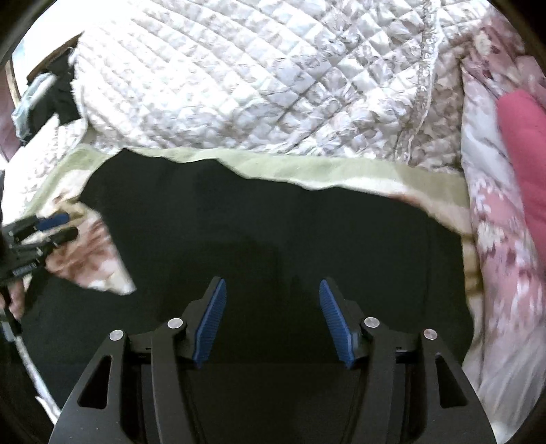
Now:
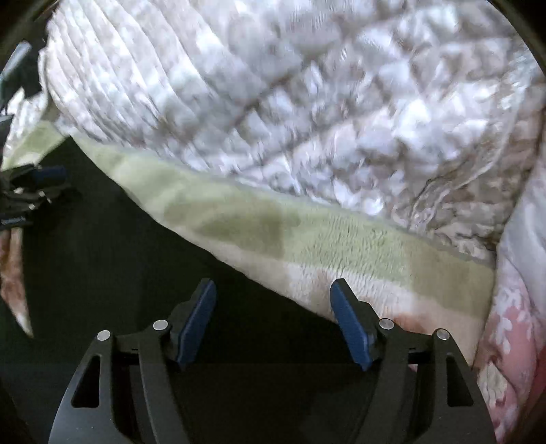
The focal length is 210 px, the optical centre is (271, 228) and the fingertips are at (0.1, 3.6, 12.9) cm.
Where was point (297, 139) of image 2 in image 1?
[317, 125]
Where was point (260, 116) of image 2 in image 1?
[293, 114]
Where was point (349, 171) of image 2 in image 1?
[350, 136]
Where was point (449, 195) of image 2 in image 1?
[415, 139]
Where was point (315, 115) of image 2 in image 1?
[325, 109]
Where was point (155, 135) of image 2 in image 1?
[215, 138]
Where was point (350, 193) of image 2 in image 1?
[354, 152]
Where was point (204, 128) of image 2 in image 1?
[259, 126]
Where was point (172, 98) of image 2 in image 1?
[237, 108]
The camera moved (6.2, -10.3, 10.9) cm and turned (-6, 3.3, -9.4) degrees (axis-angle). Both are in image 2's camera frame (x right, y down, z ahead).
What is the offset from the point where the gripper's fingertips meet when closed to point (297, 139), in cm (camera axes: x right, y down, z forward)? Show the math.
In image 1: (317, 125)
Lens distortion: too large to triangulate
Estimated depth ≈ 18.2 cm
Right of the camera ≈ 2.4 cm
Down from the camera ≈ -8.3 cm
Offset = (right, down, depth) − fingertips = (2.4, -8.3, 18.2) − (0.1, 3.6, 12.9) = (2.3, -11.9, 5.3) cm
Between the fingers? no
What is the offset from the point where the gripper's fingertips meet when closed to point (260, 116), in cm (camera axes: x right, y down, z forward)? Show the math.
In image 1: (293, 114)
Lens distortion: too large to triangulate
Estimated depth ≈ 17.4 cm
Right of the camera ≈ -1.1 cm
Down from the camera ≈ -10.4 cm
Offset = (right, down, depth) − fingertips = (-1.1, -10.4, 17.4) − (0.1, 3.6, 12.9) = (-1.2, -14.0, 4.5) cm
Between the fingers? no
